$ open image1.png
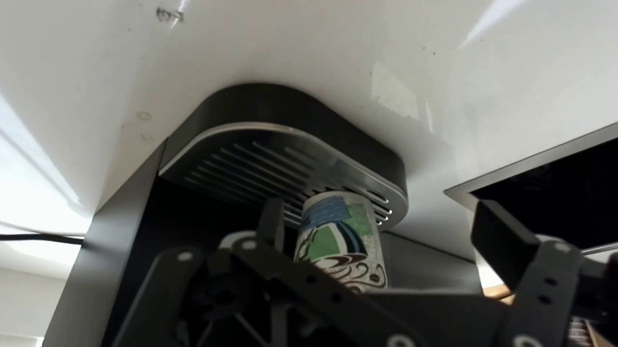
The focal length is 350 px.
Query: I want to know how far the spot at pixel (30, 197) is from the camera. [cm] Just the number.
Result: 39.9
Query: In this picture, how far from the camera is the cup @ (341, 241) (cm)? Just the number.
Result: 25.6
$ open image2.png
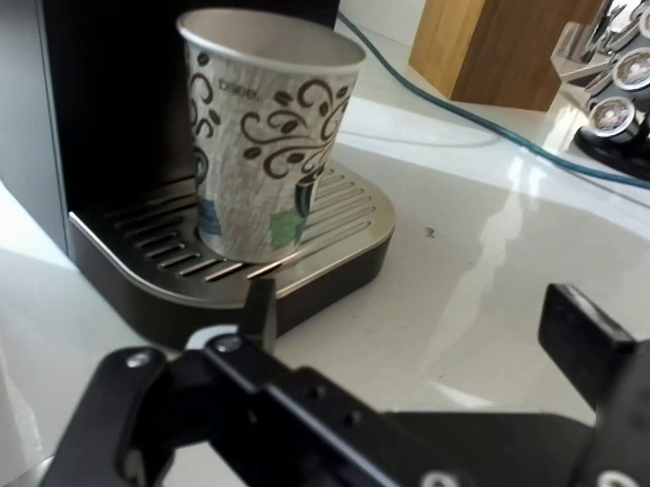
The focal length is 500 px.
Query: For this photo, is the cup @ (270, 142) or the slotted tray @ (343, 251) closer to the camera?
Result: cup
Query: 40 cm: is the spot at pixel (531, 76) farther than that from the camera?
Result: yes
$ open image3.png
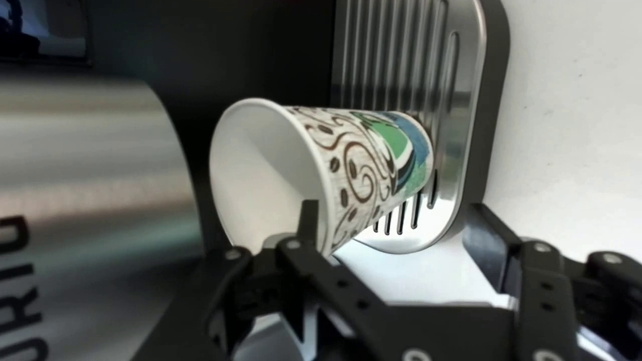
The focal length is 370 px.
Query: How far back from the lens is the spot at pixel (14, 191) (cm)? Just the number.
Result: 8.9
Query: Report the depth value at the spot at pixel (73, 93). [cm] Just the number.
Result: 11.3
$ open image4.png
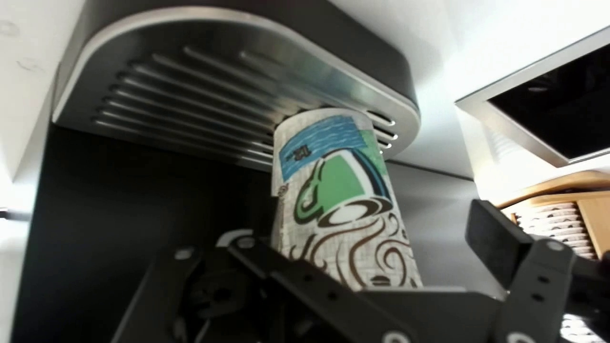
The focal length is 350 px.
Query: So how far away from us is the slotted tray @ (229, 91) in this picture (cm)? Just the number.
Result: 16.3
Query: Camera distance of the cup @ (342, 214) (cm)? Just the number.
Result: 15.9
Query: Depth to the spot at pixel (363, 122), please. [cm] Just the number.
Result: 19.2
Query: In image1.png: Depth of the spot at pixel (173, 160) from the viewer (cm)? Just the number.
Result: 25.4
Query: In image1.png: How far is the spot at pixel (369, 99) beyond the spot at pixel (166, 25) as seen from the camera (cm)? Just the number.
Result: 4.5
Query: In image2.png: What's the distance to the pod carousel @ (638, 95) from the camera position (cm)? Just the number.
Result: 59.9
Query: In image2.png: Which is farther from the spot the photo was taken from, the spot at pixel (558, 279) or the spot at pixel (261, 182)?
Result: spot at pixel (558, 279)
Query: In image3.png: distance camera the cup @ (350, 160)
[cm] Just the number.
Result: 16.4
